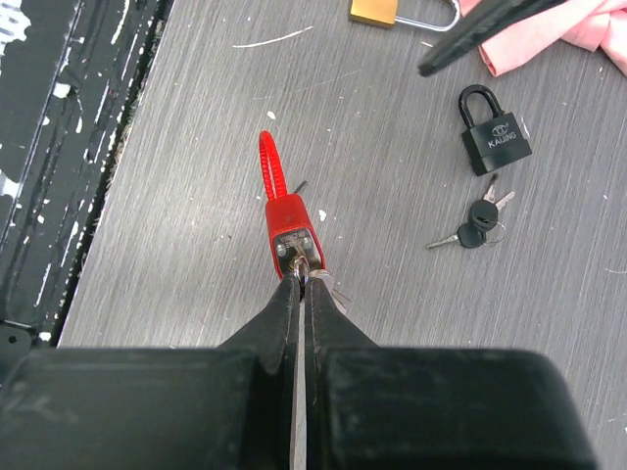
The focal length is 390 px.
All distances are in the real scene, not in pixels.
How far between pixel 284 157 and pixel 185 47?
0.135 metres

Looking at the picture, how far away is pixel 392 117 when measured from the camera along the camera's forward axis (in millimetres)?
385

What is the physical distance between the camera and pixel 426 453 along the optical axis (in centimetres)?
3.0

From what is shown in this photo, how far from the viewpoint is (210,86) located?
1.171 ft

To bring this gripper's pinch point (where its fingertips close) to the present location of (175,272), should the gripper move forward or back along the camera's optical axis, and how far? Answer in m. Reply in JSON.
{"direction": "forward", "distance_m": 0.202}

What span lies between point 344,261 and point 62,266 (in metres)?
0.255

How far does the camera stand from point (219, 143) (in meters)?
0.358

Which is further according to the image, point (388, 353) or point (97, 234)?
point (97, 234)

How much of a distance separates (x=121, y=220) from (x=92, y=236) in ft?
0.097

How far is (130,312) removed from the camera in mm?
345

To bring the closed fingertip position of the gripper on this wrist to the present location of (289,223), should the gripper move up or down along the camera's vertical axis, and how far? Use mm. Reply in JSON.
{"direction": "up", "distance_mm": 24}

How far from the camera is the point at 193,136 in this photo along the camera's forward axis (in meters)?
0.354

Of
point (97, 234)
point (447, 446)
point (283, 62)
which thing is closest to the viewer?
point (447, 446)

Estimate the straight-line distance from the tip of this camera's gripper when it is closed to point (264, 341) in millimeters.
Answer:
65

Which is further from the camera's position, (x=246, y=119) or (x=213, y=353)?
(x=246, y=119)

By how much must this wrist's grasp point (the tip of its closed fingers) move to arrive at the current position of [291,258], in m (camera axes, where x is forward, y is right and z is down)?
(-0.002, -0.004, -0.010)

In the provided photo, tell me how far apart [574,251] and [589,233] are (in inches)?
1.07

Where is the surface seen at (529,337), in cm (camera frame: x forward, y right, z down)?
(41.0, 23.8, 10.5)

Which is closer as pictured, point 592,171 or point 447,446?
point 447,446

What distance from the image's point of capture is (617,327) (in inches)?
16.84

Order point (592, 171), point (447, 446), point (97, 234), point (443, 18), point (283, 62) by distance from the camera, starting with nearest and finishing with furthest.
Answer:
point (447, 446) < point (97, 234) < point (283, 62) < point (443, 18) < point (592, 171)

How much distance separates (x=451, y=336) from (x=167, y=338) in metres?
0.280

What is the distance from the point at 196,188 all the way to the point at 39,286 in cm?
16.0

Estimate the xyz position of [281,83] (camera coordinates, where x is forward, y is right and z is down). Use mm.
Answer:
(368, -25, -149)

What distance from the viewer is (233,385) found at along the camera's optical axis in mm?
38

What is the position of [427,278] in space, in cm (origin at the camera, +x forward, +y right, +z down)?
(39.1, 12.1, 4.0)

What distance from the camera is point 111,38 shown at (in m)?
0.342
